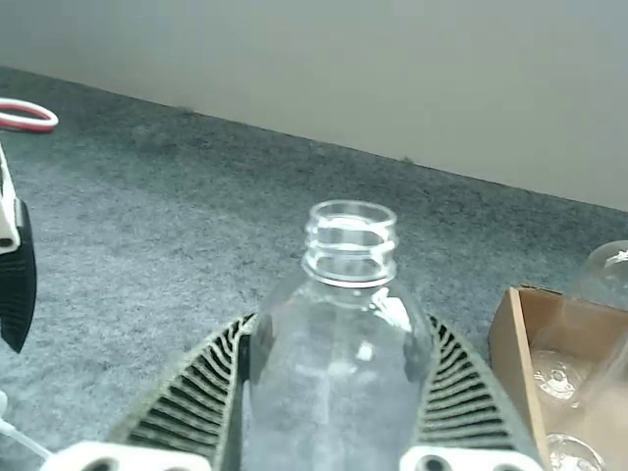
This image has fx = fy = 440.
Measured in 3D, the distance from the surface at column 13, row 98 to the surface at column 561, row 343 is 54.4 centimetres.
Measured in 3D, the distance from the surface at column 334, row 26 to the surface at column 147, row 346 is 31.9 centimetres.
Measured in 3D, the distance from the surface at column 428, row 83 to the surface at column 234, row 174 is 20.0 centimetres.
Of the surface at column 234, row 174 and the surface at column 561, row 343, the more distant from the viewpoint is the surface at column 234, row 174.
The camera is separated from the surface at column 13, row 98 by 45.8 centimetres.
From the camera's viewpoint, the farther of the surface at column 428, row 83 and the surface at column 147, row 346 is the surface at column 428, row 83.
As far as I can tell, the surface at column 65, row 129 is 42.4 centimetres from the camera.
The surface at column 334, row 26 sits 40.8 centimetres from the camera.
